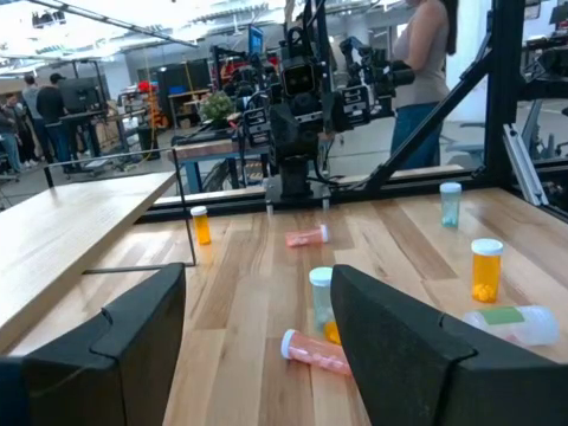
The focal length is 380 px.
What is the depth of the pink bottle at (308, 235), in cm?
59.7
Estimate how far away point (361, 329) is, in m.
0.088
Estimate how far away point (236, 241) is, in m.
0.652
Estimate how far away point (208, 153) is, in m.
1.816
